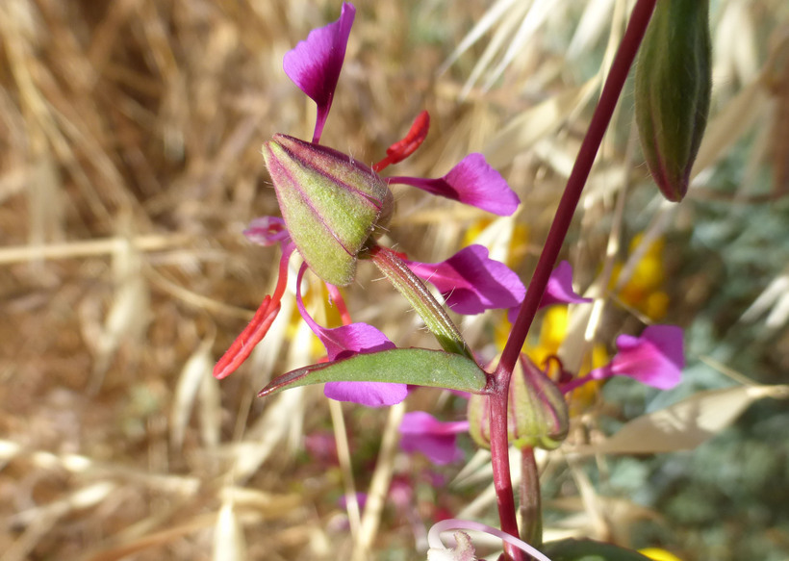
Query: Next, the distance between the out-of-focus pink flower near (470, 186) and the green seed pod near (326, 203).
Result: It comes to 1.8 centimeters.
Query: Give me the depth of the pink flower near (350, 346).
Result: 8.9 centimeters from the camera.
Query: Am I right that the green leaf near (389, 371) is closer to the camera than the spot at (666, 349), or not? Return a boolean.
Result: True
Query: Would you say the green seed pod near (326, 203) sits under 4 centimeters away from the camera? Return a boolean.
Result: False
